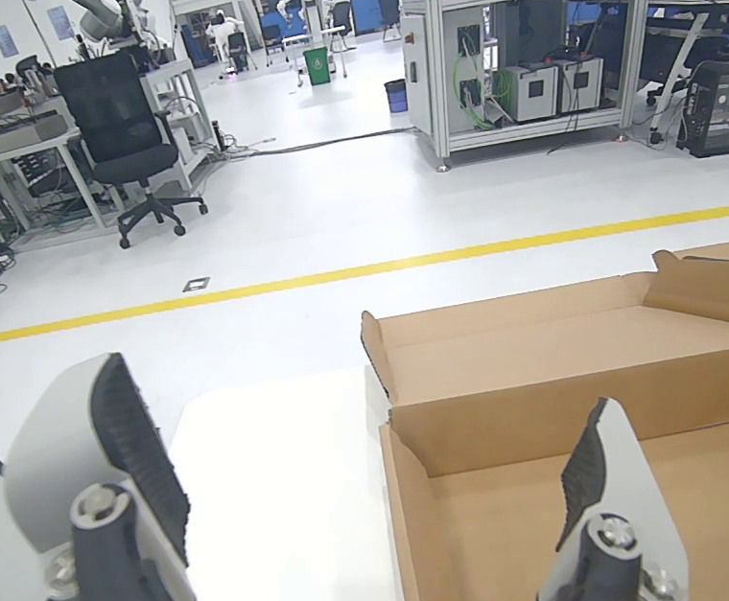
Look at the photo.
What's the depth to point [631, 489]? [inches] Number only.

3.4

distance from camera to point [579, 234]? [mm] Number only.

2160

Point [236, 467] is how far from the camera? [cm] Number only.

39.7

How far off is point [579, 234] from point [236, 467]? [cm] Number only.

212.3

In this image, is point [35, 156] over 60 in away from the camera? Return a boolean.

true

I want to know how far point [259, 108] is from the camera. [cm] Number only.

517.5

